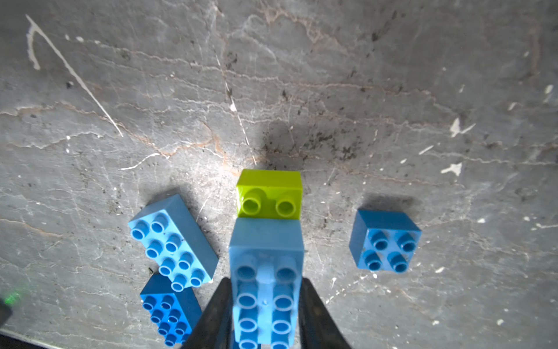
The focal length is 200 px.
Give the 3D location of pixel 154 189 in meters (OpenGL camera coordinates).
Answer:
(-0.083, -0.010, -0.141)

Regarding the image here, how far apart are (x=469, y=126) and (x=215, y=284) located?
212 mm

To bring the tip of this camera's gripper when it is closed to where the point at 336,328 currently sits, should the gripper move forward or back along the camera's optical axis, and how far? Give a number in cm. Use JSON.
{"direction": "back", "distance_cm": 3.2}

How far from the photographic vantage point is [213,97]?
0.114m

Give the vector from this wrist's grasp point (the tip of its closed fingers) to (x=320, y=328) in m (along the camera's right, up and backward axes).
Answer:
(0.016, 0.004, 0.032)

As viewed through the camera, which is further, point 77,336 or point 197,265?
point 77,336

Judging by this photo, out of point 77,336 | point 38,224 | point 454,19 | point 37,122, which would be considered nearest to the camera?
point 454,19

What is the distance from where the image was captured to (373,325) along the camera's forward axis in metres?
0.184

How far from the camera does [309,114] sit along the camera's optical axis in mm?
113

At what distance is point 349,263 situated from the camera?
0.509 feet

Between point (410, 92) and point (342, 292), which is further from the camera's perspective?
point (342, 292)

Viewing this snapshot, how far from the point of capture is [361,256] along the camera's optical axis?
0.127 m

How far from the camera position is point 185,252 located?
138 millimetres

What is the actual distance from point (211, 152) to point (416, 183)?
134 millimetres

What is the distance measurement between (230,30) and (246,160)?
0.066 metres

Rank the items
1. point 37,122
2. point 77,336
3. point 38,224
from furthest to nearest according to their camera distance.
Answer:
point 77,336
point 38,224
point 37,122

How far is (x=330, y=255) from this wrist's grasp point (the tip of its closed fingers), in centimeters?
7.5

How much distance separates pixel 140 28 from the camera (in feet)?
0.336

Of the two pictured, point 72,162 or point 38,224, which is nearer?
point 72,162

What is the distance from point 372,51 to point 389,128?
0.040 m

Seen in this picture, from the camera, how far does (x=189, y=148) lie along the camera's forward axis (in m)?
0.127

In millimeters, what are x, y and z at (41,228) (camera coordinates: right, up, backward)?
(-192, -42, -164)

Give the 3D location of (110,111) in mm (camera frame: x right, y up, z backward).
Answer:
(-98, 37, -121)

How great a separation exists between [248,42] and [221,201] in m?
0.094

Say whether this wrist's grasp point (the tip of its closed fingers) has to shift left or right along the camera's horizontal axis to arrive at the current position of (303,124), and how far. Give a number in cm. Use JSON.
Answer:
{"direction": "right", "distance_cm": 2.0}

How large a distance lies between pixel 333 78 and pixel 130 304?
0.855ft

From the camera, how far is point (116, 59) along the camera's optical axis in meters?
0.109
